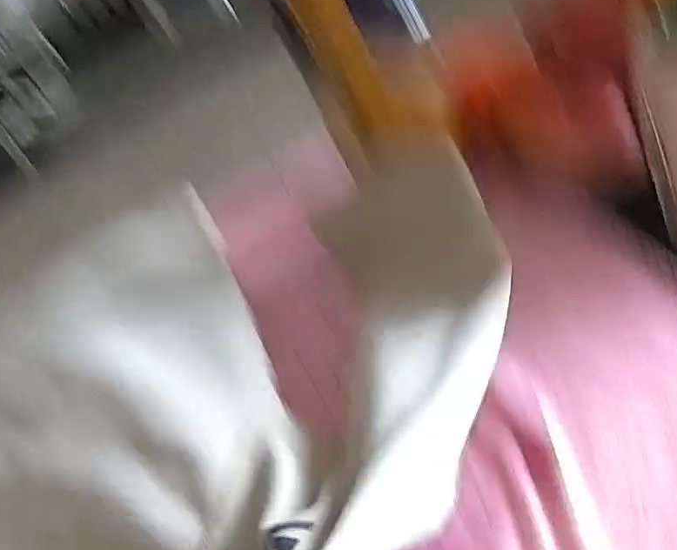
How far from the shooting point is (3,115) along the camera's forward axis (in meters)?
2.058

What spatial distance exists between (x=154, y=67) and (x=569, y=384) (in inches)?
84.32

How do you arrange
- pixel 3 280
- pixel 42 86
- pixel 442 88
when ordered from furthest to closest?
pixel 42 86, pixel 3 280, pixel 442 88

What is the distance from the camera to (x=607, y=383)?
298 mm

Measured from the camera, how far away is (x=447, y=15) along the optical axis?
1792 millimetres

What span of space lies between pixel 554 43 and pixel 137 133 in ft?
5.971

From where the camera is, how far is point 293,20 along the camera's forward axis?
37.4 centimetres

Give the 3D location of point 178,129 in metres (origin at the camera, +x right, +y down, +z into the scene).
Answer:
(-0.464, -0.450, 1.880)

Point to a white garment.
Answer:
(117, 377)

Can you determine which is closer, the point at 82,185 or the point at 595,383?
the point at 595,383

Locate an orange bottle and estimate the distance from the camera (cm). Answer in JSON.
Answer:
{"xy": [343, 21], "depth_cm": 35.9}

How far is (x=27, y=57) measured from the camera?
6.637 ft

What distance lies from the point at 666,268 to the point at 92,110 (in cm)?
219.9

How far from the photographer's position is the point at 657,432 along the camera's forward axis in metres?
0.268

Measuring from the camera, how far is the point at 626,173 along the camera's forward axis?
377 mm

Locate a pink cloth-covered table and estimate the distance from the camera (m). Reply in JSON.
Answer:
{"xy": [663, 464], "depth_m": 0.256}

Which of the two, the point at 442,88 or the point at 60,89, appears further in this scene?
the point at 60,89

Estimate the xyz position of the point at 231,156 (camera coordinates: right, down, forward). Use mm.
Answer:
(-257, -300, 1584)

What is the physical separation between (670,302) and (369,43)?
221 millimetres

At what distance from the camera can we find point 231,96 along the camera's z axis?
6.240ft
